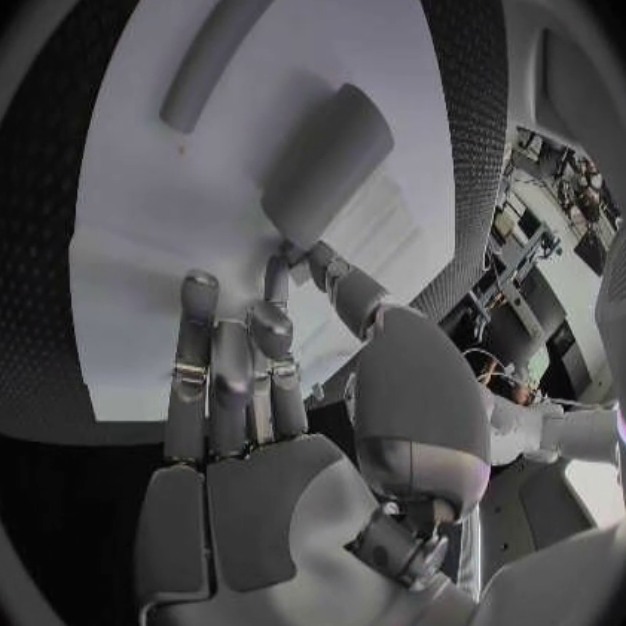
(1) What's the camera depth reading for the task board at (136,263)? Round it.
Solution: 0.08 m
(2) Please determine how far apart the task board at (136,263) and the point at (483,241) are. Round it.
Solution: 0.52 m
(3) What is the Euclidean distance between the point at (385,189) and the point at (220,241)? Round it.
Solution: 0.11 m
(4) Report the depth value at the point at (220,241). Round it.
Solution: 0.10 m
